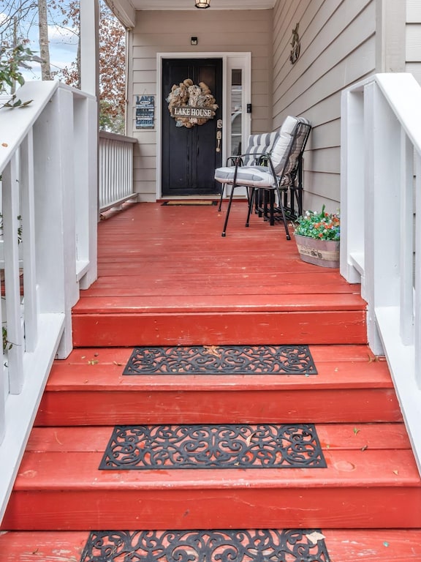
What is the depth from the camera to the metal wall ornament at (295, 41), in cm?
419.1
